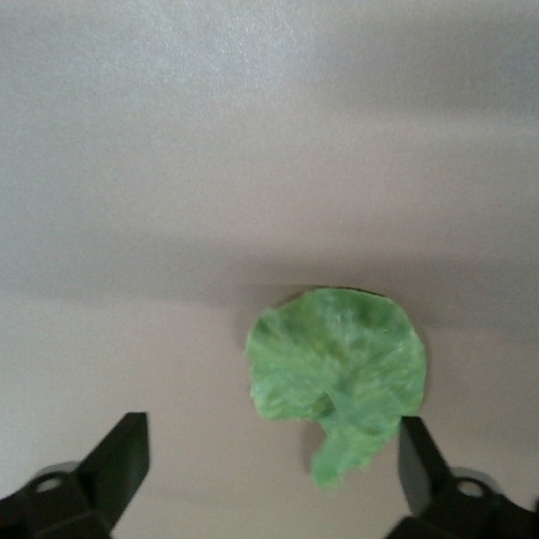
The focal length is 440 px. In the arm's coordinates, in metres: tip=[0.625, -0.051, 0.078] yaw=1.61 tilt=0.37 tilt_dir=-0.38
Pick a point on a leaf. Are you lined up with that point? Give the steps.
Leaf: pixel (337, 356)
Where the gripper would land: (305, 329)
Error right in the image ≈ 0.017 m
Error up in the image ≈ -0.015 m
Image right, in the arm's axes = (cos(yaw), sin(yaw)) = (cos(1.61), sin(1.61)) = (-0.039, 0.999)
Image up, in the arm's axes = (-sin(yaw), cos(yaw)) = (-0.999, -0.039)
Move = error right · image right + error up · image up = 0.017 · (-0.039, 0.999) + (-0.015) · (-0.999, -0.039) = (0.014, 0.018) m
Target = tip + move = (0.625, -0.051) + (0.014, 0.018) = (0.639, -0.033) m
Distance to move = √(0.014² + 0.018²) = 0.023 m
Lined up (within 0.02 m)? 0.023 ≥ 0.02, so no
